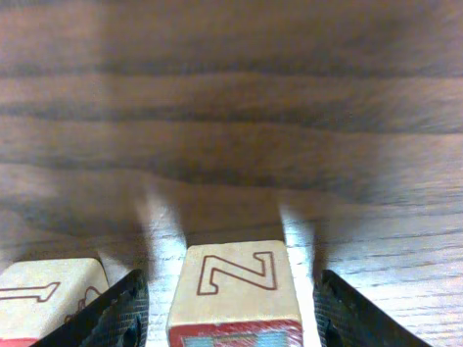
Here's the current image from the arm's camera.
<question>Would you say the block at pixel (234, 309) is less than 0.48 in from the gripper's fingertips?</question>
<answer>No</answer>
